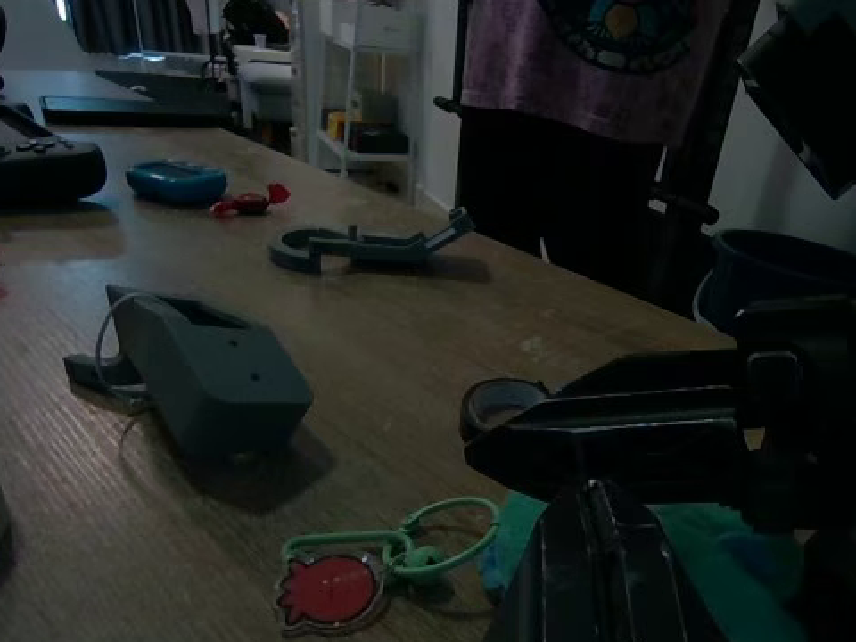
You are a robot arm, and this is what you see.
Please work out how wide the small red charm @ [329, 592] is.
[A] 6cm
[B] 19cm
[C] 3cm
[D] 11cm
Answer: C
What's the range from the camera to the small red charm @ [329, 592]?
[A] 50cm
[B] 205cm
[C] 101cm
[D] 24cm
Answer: D
